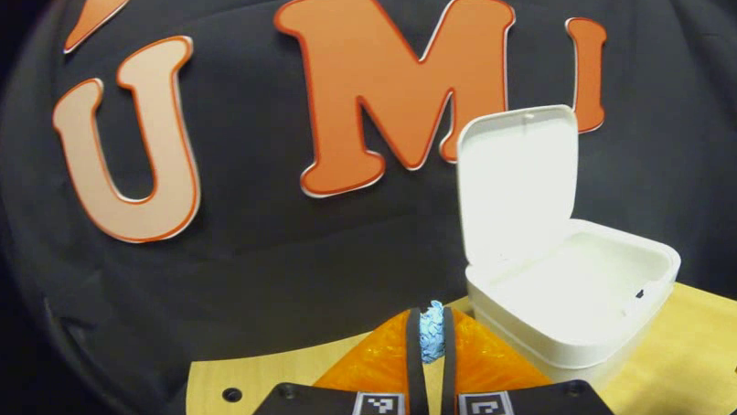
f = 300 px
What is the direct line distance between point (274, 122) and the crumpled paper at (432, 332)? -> 30.7 centimetres
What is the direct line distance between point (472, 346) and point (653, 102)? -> 72.3 centimetres
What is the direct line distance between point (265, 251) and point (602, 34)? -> 76.7 centimetres
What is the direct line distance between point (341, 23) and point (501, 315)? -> 40.8 centimetres
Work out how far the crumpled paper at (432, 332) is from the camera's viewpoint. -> 11.4 centimetres
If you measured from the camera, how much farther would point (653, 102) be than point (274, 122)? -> 5.0 centimetres
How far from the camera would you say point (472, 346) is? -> 9.4 centimetres
